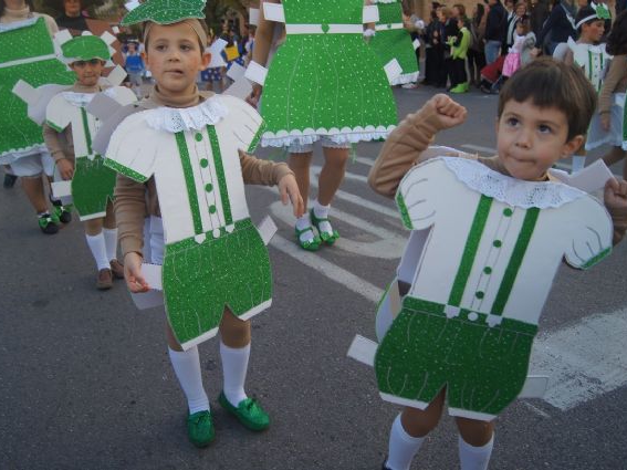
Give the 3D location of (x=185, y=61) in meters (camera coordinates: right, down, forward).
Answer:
(-0.44, -0.59, 2.07)

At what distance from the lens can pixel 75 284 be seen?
416cm

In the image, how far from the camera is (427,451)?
2.41 m

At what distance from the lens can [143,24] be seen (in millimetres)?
2143

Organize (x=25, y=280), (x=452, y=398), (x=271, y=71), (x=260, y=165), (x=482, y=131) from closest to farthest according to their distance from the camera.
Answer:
(x=452, y=398), (x=260, y=165), (x=271, y=71), (x=25, y=280), (x=482, y=131)

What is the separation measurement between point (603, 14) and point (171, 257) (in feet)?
15.3

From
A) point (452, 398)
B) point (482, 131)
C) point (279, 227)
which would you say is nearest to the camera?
point (452, 398)

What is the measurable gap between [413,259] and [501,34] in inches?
461

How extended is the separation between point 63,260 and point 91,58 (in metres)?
1.66

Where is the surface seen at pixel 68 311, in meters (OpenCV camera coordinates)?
(-1.52, 0.47, 3.76)

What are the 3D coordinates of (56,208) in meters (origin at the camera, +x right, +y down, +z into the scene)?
(-2.30, -0.24, 5.45)

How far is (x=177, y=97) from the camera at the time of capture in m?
2.15

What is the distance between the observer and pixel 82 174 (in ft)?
12.1

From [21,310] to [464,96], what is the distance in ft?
32.8

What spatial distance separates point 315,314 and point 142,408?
1.16m

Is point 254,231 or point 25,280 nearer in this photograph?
point 254,231

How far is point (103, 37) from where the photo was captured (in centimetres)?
399

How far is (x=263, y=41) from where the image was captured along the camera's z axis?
153 inches

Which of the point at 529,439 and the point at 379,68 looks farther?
the point at 379,68

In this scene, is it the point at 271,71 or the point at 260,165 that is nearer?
the point at 260,165

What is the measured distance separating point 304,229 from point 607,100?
2.69 metres

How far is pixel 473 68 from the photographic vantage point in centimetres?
1345

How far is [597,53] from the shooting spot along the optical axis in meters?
5.28
